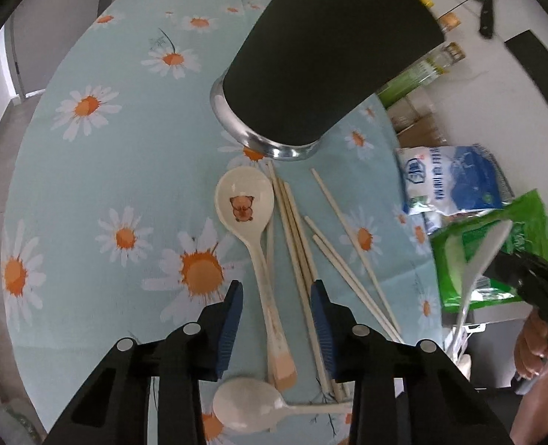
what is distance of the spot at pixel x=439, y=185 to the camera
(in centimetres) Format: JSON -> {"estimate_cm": 26.7}
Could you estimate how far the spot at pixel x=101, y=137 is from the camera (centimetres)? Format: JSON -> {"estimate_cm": 11.9}
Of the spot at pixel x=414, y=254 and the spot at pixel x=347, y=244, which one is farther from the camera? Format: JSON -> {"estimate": "spot at pixel x=414, y=254"}
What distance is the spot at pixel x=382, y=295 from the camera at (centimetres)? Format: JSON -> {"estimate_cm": 20.3}
